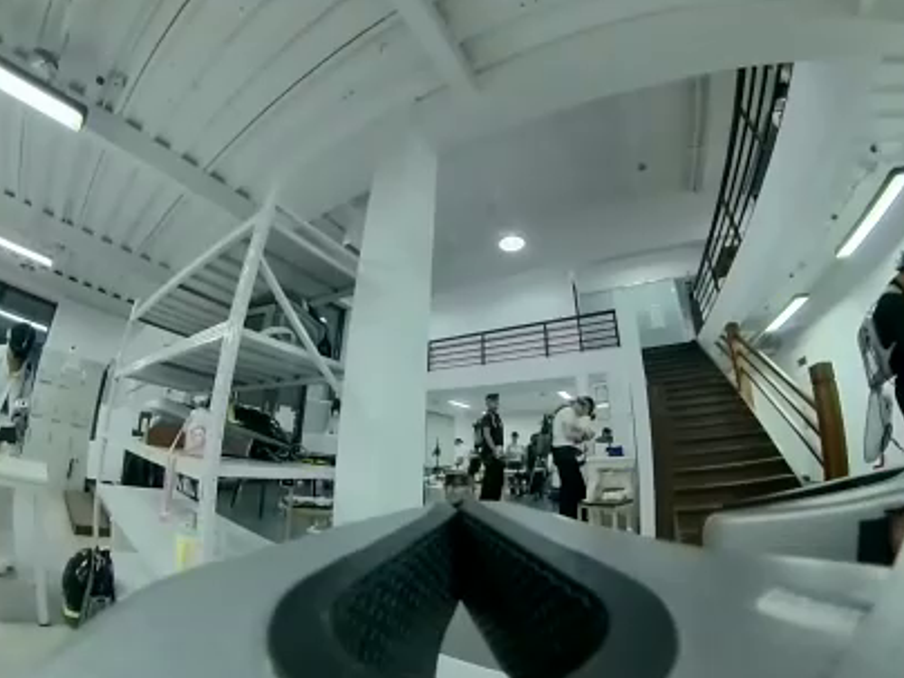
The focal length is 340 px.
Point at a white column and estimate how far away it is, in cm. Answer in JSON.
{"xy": [383, 392], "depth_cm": 111.0}
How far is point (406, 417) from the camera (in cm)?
117.2
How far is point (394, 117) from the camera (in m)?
1.661
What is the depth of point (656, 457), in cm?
213.4
